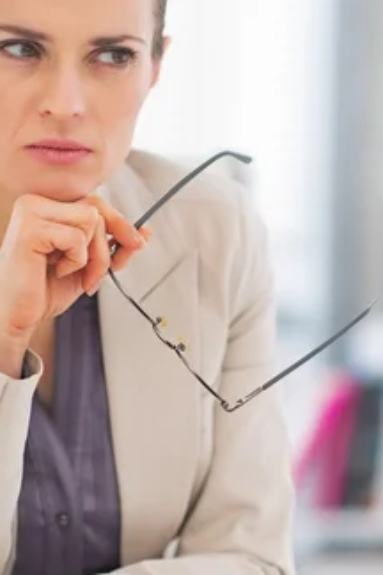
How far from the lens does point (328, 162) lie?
3390 mm

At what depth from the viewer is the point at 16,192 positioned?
1.27 meters

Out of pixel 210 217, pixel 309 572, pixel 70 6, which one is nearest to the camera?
pixel 70 6

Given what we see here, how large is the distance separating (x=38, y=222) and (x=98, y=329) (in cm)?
21

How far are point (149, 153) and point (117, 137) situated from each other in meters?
0.24

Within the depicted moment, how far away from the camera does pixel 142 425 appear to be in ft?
4.16

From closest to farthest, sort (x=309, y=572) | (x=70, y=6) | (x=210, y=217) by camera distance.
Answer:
1. (x=70, y=6)
2. (x=210, y=217)
3. (x=309, y=572)

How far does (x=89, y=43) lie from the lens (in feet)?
3.72

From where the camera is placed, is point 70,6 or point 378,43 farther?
point 378,43

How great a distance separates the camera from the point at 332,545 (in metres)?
3.13

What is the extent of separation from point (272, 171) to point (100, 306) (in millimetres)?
2165

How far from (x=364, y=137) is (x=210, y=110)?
0.36 m

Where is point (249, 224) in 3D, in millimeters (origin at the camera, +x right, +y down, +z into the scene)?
(53, -58, 1395)

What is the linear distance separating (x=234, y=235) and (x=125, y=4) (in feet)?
0.94

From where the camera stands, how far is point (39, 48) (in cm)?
114

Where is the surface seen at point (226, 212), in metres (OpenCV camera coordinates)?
(0.03, -0.07, 1.38)

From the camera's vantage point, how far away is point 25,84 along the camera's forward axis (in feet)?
3.72

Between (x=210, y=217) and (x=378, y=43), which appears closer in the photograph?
(x=210, y=217)

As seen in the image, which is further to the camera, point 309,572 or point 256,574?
point 309,572

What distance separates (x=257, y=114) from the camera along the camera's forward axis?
3.39 meters

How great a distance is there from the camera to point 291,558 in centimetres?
129

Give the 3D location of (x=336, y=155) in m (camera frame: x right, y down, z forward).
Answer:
(0.32, -0.30, 3.38)

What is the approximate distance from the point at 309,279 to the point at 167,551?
2149 mm
